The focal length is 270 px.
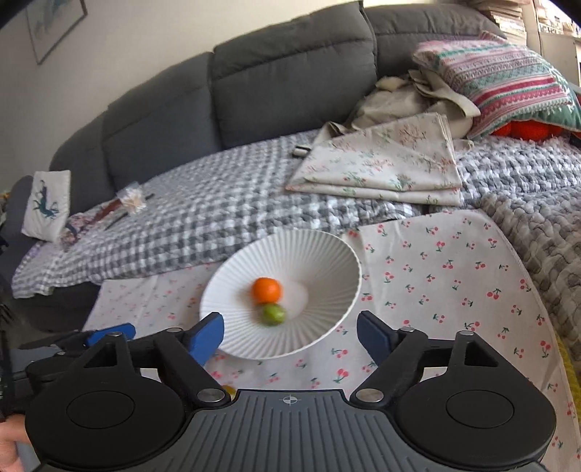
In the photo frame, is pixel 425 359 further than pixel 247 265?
No

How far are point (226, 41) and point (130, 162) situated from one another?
0.646m

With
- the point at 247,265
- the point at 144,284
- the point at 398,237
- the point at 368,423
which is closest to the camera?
the point at 368,423

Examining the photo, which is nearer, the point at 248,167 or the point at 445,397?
the point at 445,397

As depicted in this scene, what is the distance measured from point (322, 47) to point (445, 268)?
0.781m

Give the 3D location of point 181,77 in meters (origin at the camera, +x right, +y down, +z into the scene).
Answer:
(-0.430, -0.681, 0.837)

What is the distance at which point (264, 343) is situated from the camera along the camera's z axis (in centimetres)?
29.7

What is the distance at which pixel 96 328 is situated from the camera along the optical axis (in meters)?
0.445

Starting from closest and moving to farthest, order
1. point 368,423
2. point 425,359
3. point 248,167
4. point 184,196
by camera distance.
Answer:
1. point 368,423
2. point 425,359
3. point 184,196
4. point 248,167

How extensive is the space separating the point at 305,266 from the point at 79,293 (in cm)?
69.6

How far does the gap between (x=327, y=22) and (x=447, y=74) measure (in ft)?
1.568

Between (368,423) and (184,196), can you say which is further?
(184,196)

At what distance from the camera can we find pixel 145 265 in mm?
518

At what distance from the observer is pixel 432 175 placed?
1.320 ft

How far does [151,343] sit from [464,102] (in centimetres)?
59.2

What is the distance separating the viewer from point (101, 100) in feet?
3.308

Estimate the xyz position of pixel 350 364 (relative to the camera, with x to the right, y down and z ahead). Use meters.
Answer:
(0.064, 0.123, 0.272)

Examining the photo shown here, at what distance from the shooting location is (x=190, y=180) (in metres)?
0.751

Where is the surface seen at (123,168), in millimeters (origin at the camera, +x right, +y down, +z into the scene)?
(-736, -364, 982)

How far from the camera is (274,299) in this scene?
1.142 feet

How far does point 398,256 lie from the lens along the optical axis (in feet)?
1.186

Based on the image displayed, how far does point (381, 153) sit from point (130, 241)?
22.73 inches

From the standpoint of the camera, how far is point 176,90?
2.784 feet
